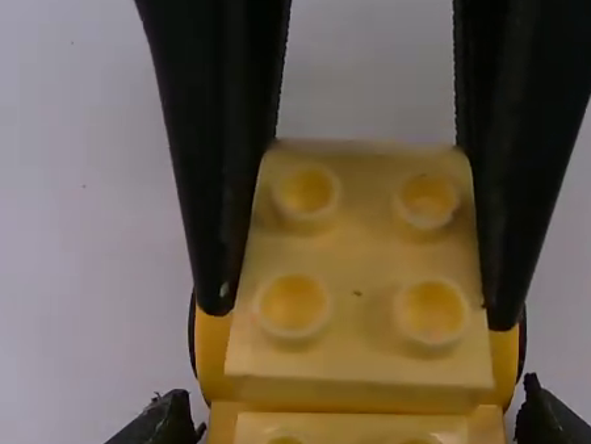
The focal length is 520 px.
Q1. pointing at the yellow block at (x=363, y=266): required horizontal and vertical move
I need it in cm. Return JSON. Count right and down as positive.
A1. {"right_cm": 0.2, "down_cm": -3.8}

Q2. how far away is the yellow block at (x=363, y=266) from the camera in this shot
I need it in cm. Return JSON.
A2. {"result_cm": 7.0}

